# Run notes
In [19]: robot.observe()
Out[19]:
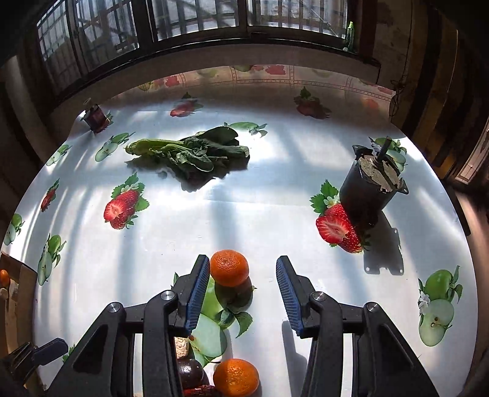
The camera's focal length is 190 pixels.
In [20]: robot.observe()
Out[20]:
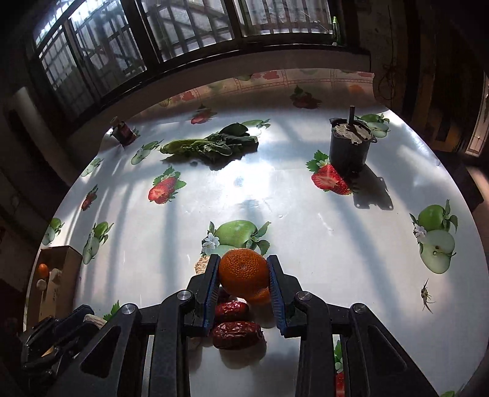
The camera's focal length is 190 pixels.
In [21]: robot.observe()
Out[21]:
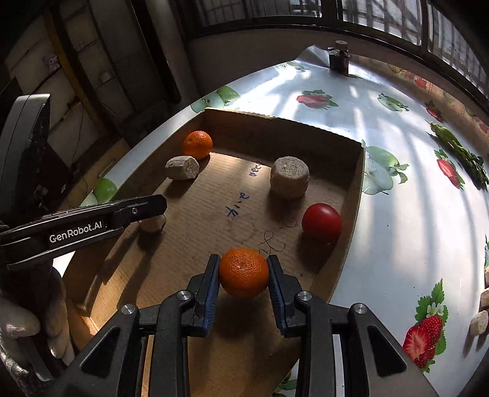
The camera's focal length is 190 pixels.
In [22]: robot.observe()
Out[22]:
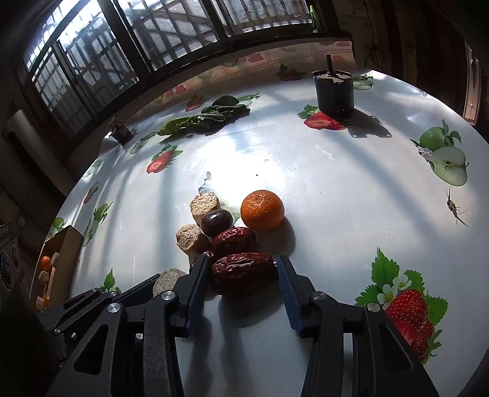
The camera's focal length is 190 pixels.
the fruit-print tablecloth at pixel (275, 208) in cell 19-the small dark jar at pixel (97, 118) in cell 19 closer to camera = the fruit-print tablecloth
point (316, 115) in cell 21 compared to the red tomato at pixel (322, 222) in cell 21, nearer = the red tomato at pixel (322, 222) in cell 21
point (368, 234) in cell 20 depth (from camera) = 0.171 m
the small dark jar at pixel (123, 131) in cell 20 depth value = 0.470 m
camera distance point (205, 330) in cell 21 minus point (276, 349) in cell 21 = -0.038 m
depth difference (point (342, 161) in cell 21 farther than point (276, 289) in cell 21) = 0.077 m
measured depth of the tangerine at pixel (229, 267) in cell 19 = 0.135 m
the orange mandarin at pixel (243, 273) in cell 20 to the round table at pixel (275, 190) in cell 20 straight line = 0.152 m
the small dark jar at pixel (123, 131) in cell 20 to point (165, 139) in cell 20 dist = 0.209 m
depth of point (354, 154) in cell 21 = 0.150 m
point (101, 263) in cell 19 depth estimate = 0.161 m
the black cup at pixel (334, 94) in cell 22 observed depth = 0.188 m
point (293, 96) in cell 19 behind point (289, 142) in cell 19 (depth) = 0.066 m
